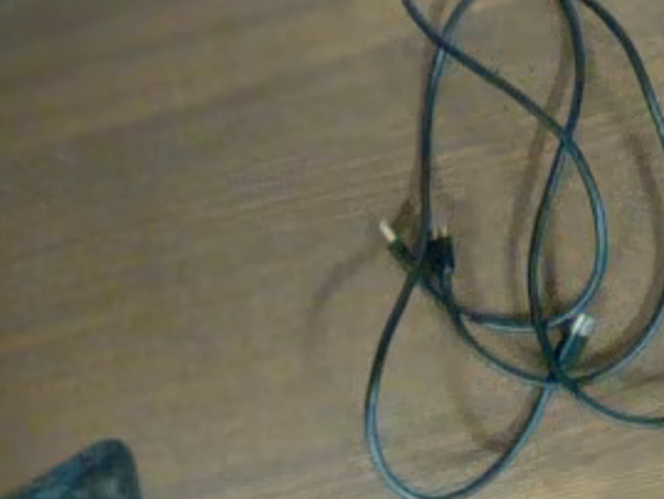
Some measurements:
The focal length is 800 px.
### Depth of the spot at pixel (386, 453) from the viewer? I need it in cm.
47.1 cm

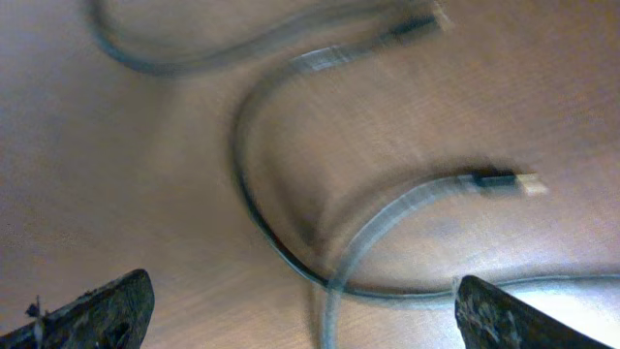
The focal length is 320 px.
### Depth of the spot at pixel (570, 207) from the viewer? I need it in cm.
16.1 cm

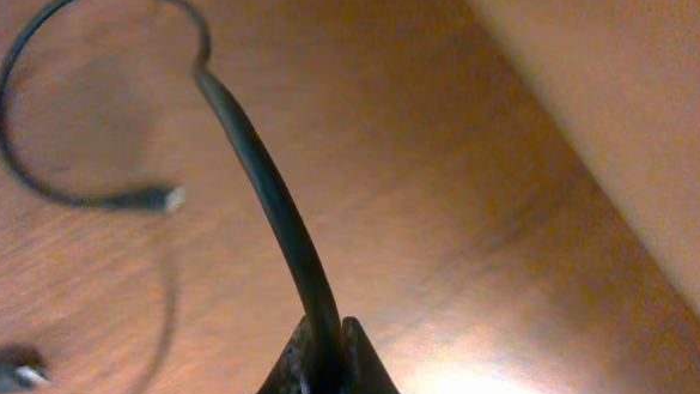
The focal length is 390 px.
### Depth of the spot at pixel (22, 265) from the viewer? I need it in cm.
23.7 cm

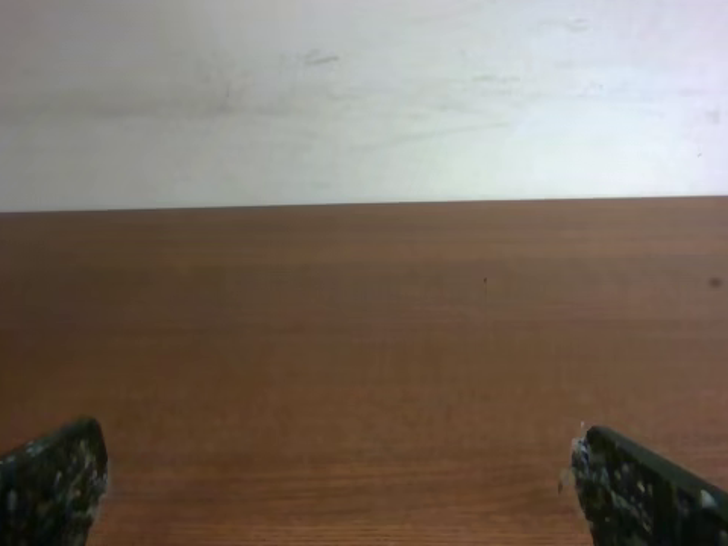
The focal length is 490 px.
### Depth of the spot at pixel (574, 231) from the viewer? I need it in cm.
54.7 cm

